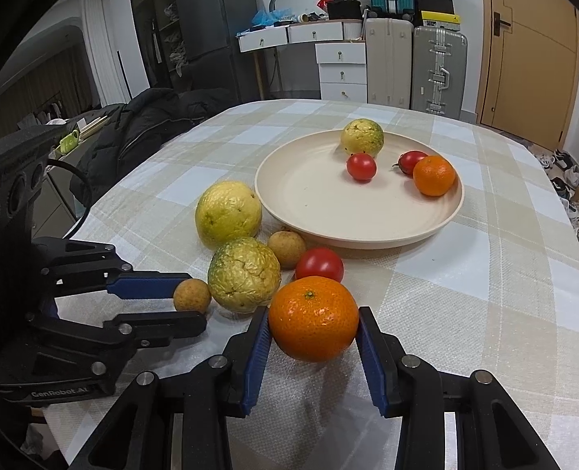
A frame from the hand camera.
- relative depth the point at <234, 114> wrt the point at <340, 155>: 0.237 m
- 3D dist the point at <355, 100> to the point at <408, 108>: 0.376 m
- the point at <355, 100> depth estimate: 1.569 m
- nearer to lens (the point at <408, 108> / the point at <486, 424>): the point at <486, 424>
- the point at <111, 249> depth: 0.148 m
